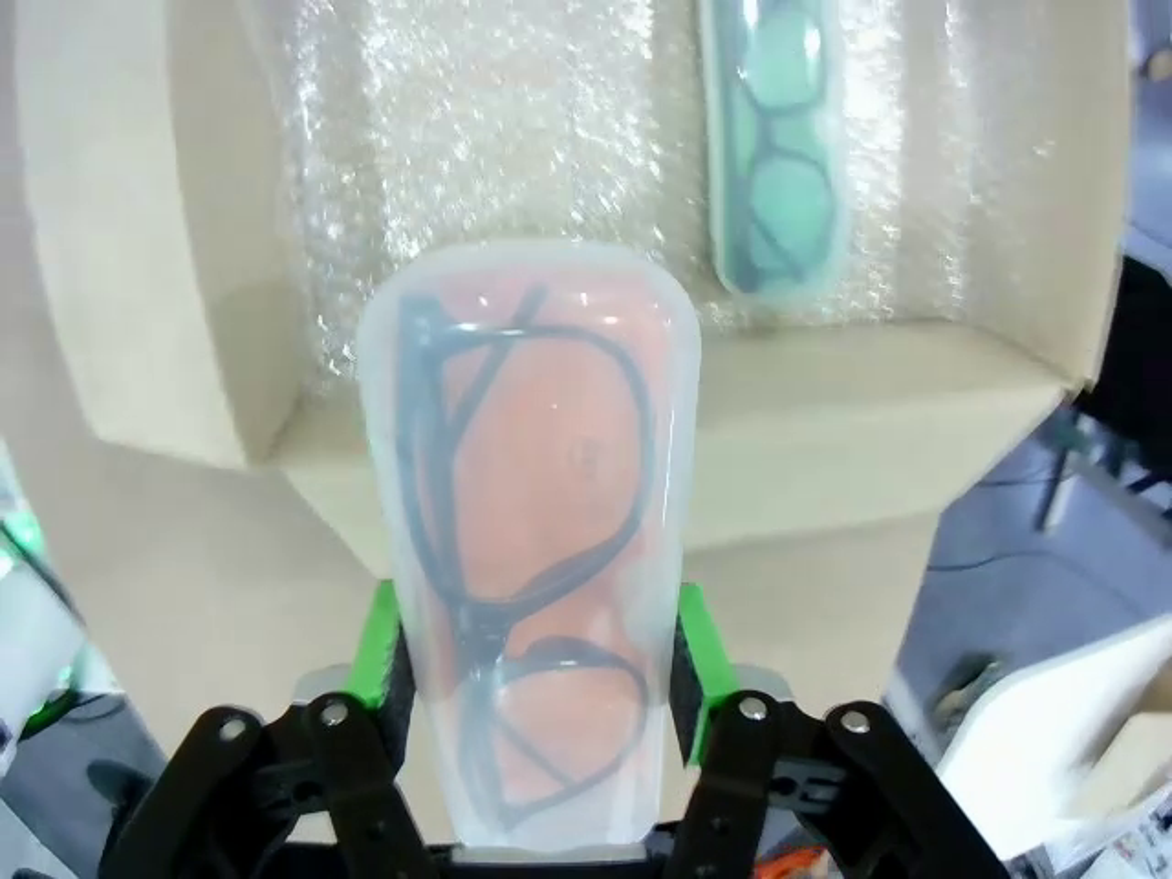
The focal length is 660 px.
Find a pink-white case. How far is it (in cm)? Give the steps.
Location: (530, 531)
Edge pixels: (394, 545), (680, 545)
Apparent size = 680 - 394 = 286 px
Physical size ≈ 5.3 cm
Distance = focal length × physical size / apparent size = 660 × 5.3 / 286 = 12.2 cm
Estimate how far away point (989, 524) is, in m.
1.65
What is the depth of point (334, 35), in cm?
22.8
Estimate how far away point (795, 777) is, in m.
0.09
